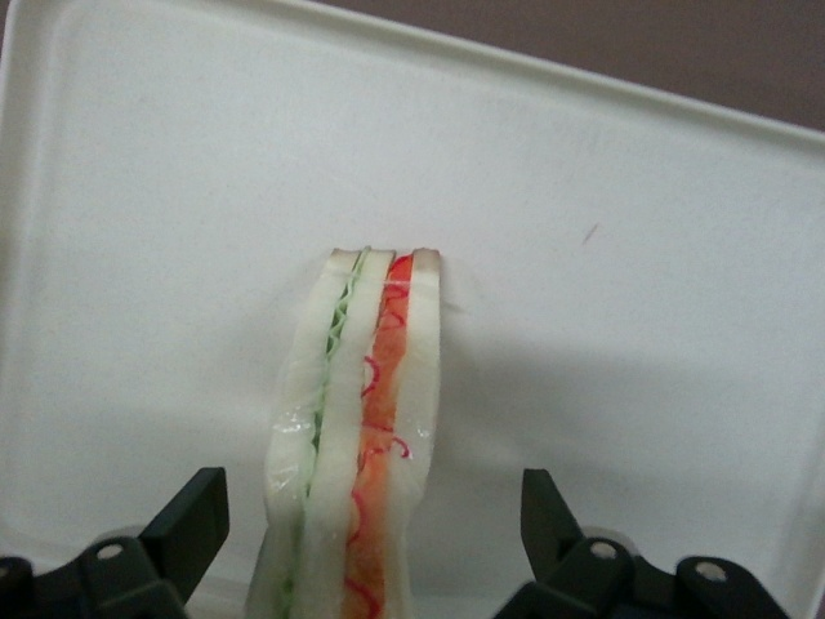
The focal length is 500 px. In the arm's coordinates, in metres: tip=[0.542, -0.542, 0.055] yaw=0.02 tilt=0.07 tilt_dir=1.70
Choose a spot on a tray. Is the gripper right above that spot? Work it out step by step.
Tray: at (628, 232)
Where the gripper would land: (379, 476)
Gap right in the picture ≈ 0.101 m
Gap up in the picture ≈ 0.081 m
Picture right, in the arm's axes = (cos(yaw), sin(yaw)) = (cos(0.02), sin(0.02)) = (1.000, 0.020)
Picture up, in the arm's axes = (-sin(yaw), cos(yaw)) = (-0.020, 1.000)
Move = gap right × picture right + gap up × picture up = 0.101 × (1.000, 0.020) + 0.081 × (-0.020, 1.000) = (0.099, 0.083) m
Goal = tip + move = (0.542, -0.542) + (0.099, 0.083) = (0.641, -0.459) m
Distance to move = √(0.099² + 0.083²) = 0.129 m
Lined up (within 0.02 m)? 0.129 ≥ 0.02, so no
